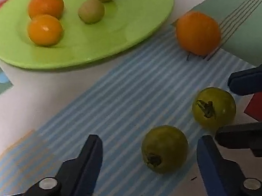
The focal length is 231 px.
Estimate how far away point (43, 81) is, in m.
0.18
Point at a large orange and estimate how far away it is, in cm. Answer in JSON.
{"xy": [198, 33], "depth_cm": 17.9}
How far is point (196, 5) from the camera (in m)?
0.26
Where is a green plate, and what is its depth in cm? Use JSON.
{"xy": [77, 56], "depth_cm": 18.0}
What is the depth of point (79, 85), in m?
0.18
